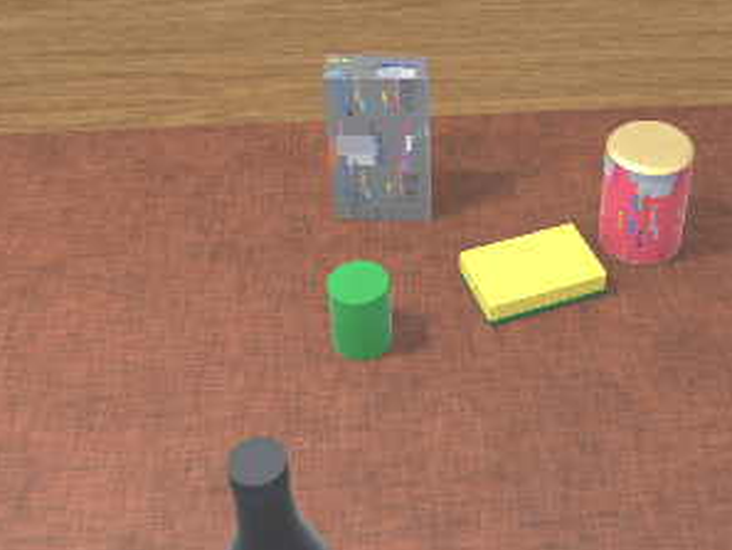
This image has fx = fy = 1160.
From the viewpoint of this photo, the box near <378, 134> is 39.6 in away.
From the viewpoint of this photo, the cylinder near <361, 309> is 35.8 in away.
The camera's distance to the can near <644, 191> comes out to 37.4 in.
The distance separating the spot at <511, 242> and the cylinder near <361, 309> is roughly 6.7 in.
